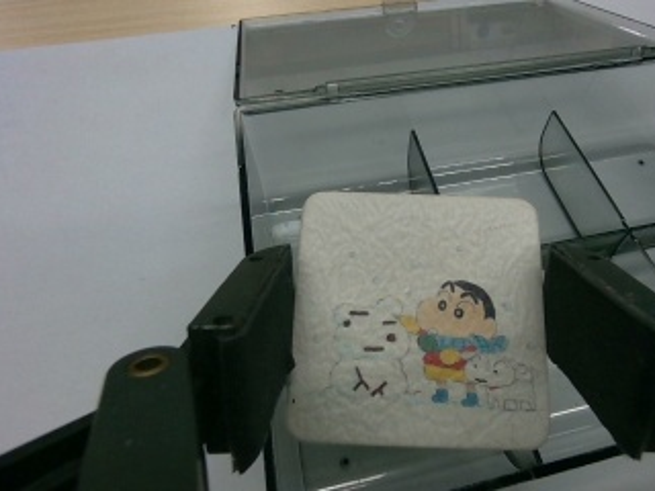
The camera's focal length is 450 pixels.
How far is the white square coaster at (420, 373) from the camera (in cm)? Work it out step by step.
True span ≈ 4.9 cm
Opposite edges: (417, 444), (426, 197)
Span in pixels = sqrt((426 - 417)^2 + (444 - 197)^2) = 247 px
Depth = focal length * true span / span in pixels = 450 * 4.9 / 247 = 8.9 cm
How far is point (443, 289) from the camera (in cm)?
9.1
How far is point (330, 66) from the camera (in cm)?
21.2
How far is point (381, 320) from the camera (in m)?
0.089
